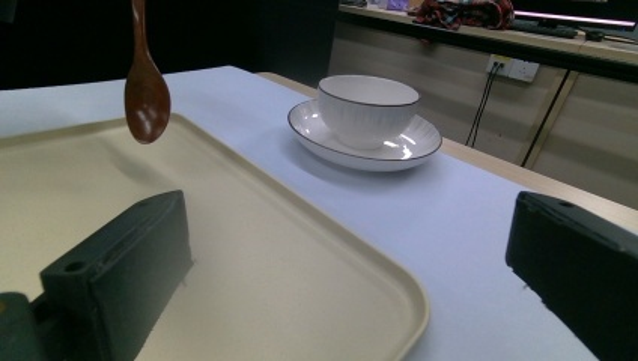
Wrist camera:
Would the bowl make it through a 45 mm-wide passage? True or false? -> False
